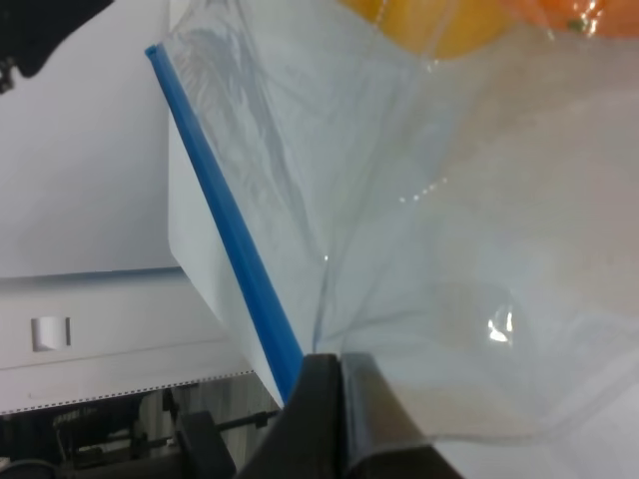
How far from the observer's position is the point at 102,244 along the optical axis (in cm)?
76.6

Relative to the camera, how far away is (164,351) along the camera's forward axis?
1340mm

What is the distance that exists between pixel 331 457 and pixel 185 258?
623mm

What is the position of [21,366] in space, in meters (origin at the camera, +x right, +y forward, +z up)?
(-0.594, 1.220, -0.247)

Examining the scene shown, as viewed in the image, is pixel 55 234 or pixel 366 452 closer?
pixel 366 452

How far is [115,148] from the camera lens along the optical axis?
2.342 ft

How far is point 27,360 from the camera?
4.038 feet

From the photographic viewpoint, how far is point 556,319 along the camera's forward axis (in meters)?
0.209

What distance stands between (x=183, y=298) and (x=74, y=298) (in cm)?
21.2

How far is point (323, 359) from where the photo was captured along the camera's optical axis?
0.112m

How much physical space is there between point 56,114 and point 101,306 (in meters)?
0.633

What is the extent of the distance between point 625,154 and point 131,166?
2.091 ft

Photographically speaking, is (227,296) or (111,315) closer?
(227,296)

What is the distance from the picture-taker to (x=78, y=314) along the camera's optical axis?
3.993 feet

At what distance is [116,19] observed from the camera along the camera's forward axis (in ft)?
2.141

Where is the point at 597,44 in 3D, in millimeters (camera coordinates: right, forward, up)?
(89, 192, 63)

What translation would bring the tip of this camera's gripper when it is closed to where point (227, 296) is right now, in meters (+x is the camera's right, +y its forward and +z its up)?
(-0.085, 0.418, -0.017)

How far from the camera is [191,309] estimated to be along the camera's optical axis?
51.39 inches

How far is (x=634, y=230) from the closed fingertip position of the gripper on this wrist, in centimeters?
11.5

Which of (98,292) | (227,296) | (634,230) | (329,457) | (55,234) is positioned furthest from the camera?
(98,292)

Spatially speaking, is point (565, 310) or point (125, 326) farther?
point (125, 326)

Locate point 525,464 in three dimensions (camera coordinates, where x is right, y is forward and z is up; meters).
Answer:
(0.074, 0.216, -0.079)

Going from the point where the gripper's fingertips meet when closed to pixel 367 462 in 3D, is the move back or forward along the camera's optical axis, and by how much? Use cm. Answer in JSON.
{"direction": "back", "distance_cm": 4.0}

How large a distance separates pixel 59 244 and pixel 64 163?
0.107 m

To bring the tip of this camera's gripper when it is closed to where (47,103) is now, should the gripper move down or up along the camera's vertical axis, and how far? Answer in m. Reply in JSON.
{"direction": "up", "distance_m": 0.183}

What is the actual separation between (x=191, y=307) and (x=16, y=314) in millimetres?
334

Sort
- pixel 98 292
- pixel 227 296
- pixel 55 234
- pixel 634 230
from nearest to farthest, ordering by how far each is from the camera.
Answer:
pixel 634 230
pixel 227 296
pixel 55 234
pixel 98 292
